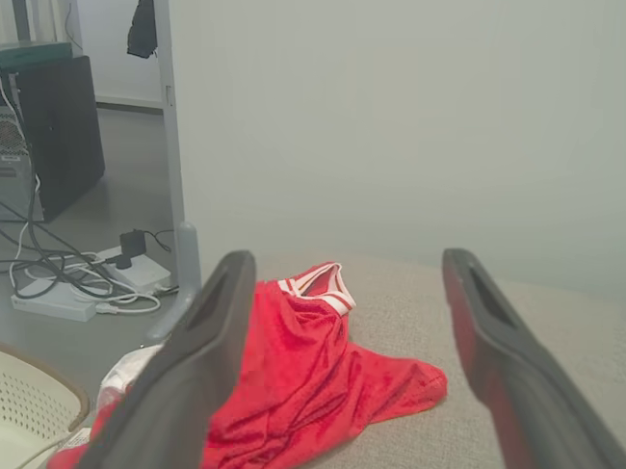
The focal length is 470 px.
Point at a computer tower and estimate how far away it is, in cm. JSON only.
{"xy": [50, 90], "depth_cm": 140.3}
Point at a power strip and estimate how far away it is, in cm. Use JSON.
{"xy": [59, 303], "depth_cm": 107.3}
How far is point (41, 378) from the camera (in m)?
0.685
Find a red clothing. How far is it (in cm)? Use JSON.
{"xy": [320, 388], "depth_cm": 32.0}
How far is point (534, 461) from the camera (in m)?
0.064
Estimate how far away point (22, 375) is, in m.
0.709
